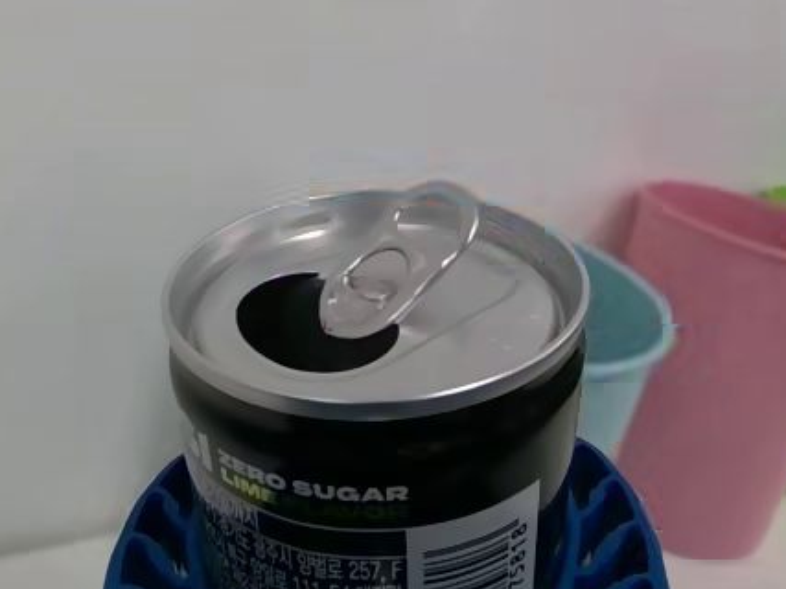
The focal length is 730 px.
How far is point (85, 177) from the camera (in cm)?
34.0
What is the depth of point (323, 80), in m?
0.39
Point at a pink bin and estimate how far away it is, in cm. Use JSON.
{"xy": [755, 356], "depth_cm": 44.2}
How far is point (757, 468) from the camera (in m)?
0.47
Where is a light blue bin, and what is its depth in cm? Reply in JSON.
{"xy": [626, 326], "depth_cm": 31.0}
